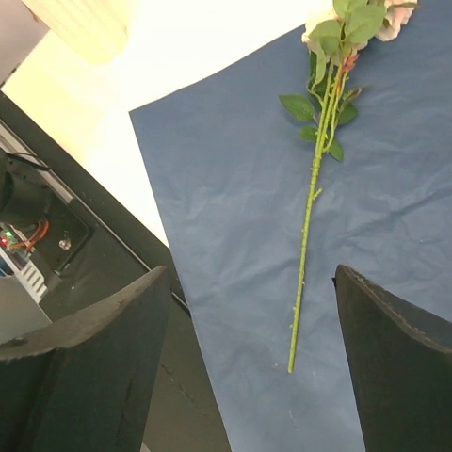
Operator: Suppose you drive the end effector forward by 300 mm. Would you still come up short of the blue paper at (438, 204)? (Y/N)
Robot: N
Operator: How far left or right of the fingertips is the blue paper? (in millimetres)
Robot: right: 180
